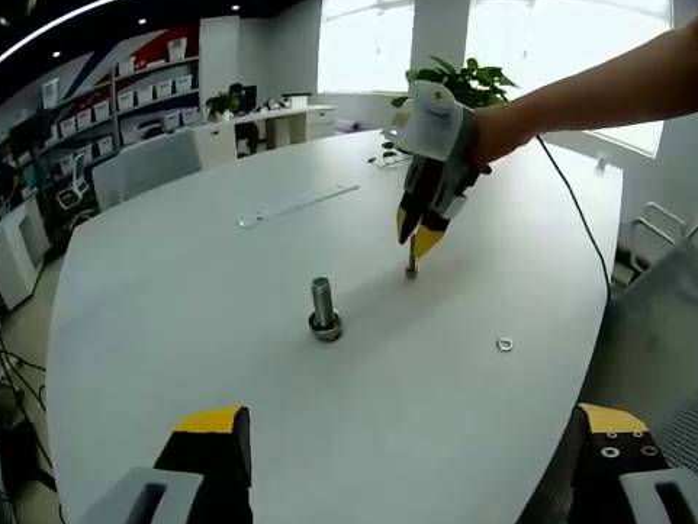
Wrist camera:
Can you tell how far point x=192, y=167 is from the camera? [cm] It's 101cm away.
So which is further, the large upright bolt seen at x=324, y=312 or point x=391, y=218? Point x=391, y=218.
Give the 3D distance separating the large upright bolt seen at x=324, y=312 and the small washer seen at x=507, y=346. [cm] I'd say 19cm.
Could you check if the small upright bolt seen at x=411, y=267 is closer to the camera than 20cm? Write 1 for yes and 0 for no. 0
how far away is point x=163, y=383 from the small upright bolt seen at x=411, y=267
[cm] 33cm or so.
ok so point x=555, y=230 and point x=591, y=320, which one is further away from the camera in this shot Point x=555, y=230 is the farther one.
